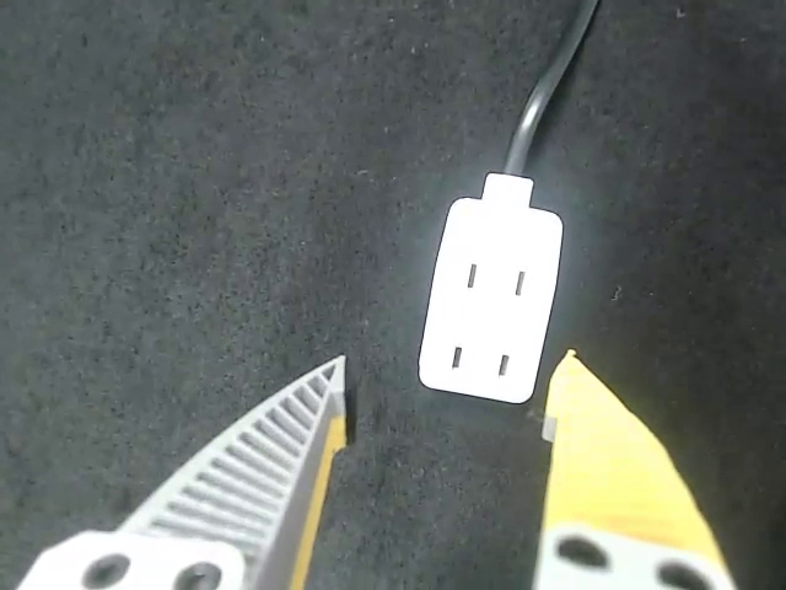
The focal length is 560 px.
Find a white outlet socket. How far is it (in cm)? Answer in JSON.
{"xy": [491, 301], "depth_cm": 13.6}
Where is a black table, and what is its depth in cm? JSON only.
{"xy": [186, 184], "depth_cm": 15.4}
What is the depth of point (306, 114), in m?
0.151
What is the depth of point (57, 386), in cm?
16.2
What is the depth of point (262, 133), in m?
0.152
